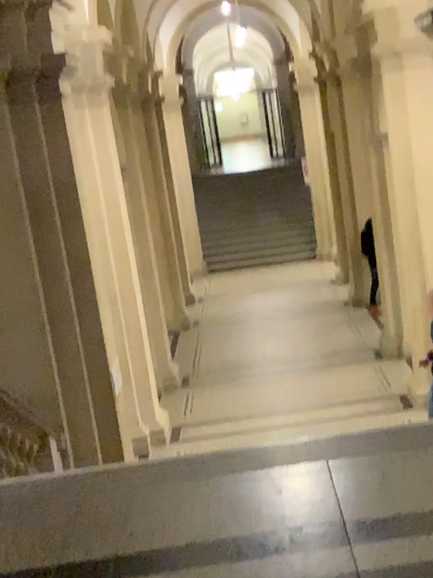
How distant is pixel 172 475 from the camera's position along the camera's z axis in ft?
13.9

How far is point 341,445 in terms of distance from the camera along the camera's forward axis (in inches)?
166

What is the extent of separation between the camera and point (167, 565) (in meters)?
3.43

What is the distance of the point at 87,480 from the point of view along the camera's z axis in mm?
4343
